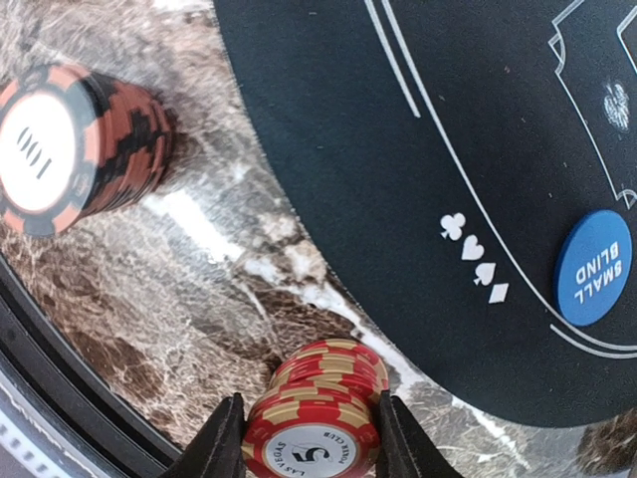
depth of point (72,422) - 12.0 cm
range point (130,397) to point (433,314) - 12.1 cm
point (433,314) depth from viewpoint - 10.8 cm
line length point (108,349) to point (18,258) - 5.3 cm
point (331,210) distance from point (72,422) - 15.5 cm
